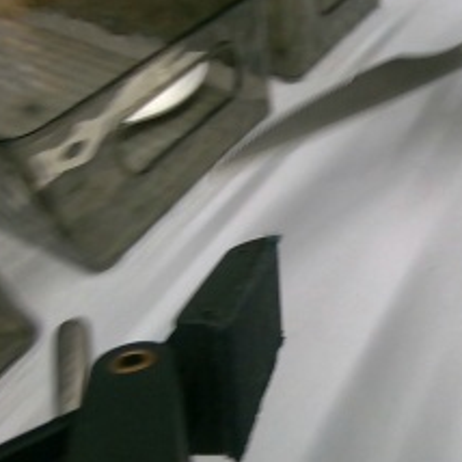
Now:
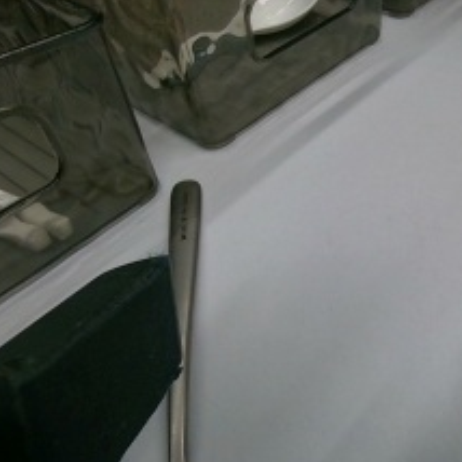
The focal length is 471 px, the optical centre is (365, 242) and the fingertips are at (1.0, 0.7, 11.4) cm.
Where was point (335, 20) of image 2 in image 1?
[219, 109]
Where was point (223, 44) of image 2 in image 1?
[89, 171]
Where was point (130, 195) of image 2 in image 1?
[3, 351]
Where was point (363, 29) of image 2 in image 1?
[253, 105]
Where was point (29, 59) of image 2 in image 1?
out of view
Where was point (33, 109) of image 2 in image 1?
out of view
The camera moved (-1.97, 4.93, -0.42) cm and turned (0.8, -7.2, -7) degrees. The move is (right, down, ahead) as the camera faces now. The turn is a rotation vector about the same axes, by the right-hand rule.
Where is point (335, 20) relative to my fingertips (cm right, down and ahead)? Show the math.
In image 1: (219, 109)
Lens distortion: small
With the camera's turn undone = (219, 109) rotated by (-0.8, 7.2, 7) degrees = (298, 107)
Shift in y = 107 - 20 = 87 px
Pixels from centre = 107 - 242 = -135 px
Depth = (focal length * move down - pixels from centre * move ahead) / shift = (471 * 4.93 - (-135) * (-0.42)) / 87 = (2322.03 - 56.7) / 87 = 2265.33 / 87 = 26.0 cm
Right of the camera = (x - centre x) * depth / focal length = (335 - 365) * 26.0 / 471 = -1.7 cm
Down from the camera = (y - centre y) * depth / focal length = (20 - 242) * 26.0 / 471 = -12.3 cm
From the fingertips = (right, down, depth) - fingertips = (-1.7, -12.3, 26.0) - (1.0, 0.7, 11.4) = (-2.7, -13.0, 14.6) cm
Between the fingers? no
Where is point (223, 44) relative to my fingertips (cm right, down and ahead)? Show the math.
In image 1: (89, 171)
Lens distortion: small
With the camera's turn undone = (89, 171) rotated by (-0.8, 7.2, 7) degrees = (173, 154)
Shift in y = 154 - 44 = 110 px
Pixels from centre = 154 - 242 = -88 px
Depth = (focal length * move down - pixels from centre * move ahead) / shift = (471 * 4.93 - (-88) * (-0.42)) / 110 = (2322.03 - 36.96) / 110 = 2285.07 / 110 = 20.8 cm
Right of the camera = (x - centre x) * depth / focal length = (223 - 365) * 20.8 / 471 = -6.3 cm
Down from the camera = (y - centre y) * depth / focal length = (44 - 242) * 20.8 / 471 = -8.7 cm
From the fingertips = (right, down, depth) - fingertips = (-6.3, -8.7, 20.8) - (1.0, 0.7, 11.4) = (-7.3, -9.4, 9.4) cm
Between the fingers? no
